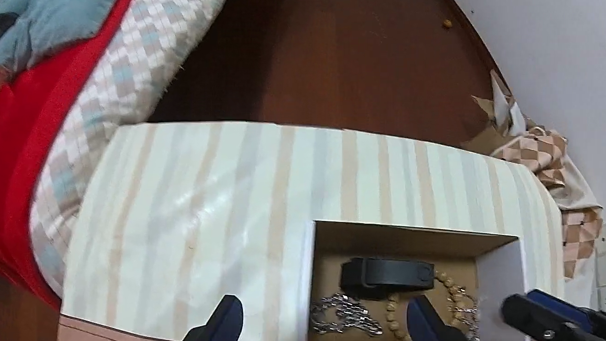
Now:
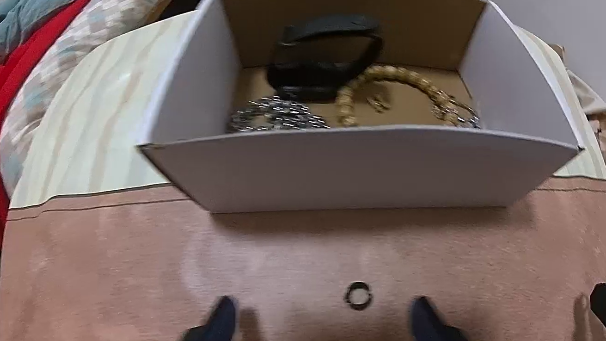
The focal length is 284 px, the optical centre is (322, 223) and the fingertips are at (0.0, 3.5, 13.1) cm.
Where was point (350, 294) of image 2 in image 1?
out of view
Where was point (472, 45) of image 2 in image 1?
[490, 254]
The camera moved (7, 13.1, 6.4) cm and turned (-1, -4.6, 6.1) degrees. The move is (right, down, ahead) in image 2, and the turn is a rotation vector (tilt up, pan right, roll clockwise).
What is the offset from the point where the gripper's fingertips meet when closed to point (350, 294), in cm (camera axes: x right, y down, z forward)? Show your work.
Match in image 1: out of view, so can't triangulate
Estimated depth: about 13.1 cm
Right of the camera = (x - centre x) * depth / focal length = (350 - 322) * 13.1 / 284 = 1.3 cm
Down from the camera = (y - centre y) * depth / focal length = (294 - 223) * 13.1 / 284 = 3.3 cm
From the fingertips = (right, down, depth) - fingertips = (1.3, 3.3, 13.1) - (0.0, 3.5, 13.1) = (1.3, -0.2, 0.0) cm
Between the fingers? yes
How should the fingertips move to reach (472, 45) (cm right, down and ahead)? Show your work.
Match in image 1: (490, 254)
Lens distortion: too large to triangulate
Estimated depth: about 14.8 cm
Right of the camera: about 10.4 cm
Down from the camera: about -12.4 cm
From the fingertips = (right, down, depth) - fingertips = (10.4, -12.4, 14.8) - (0.0, 3.5, 13.1) = (10.4, -15.9, 1.7) cm
Between the fingers? no
